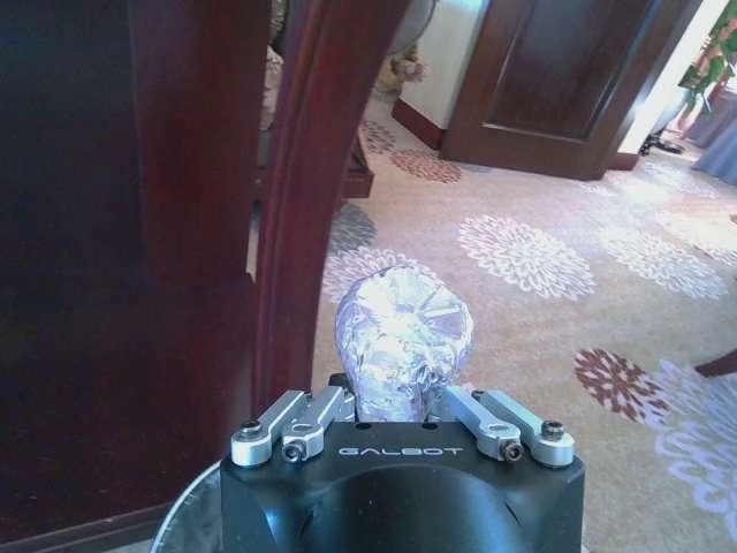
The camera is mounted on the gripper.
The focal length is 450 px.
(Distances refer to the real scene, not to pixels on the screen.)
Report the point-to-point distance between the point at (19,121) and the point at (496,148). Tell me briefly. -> Estimated: 172.3 centimetres.
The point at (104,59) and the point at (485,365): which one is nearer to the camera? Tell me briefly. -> Looks like the point at (104,59).
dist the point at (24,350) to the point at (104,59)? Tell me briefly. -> Somewhere around 42.7 centimetres.
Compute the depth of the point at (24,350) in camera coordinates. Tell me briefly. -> 64.9 centimetres.
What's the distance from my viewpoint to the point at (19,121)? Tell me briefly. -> Close to 59.2 centimetres.
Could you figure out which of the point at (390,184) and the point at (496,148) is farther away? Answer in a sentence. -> The farther one is the point at (496,148).
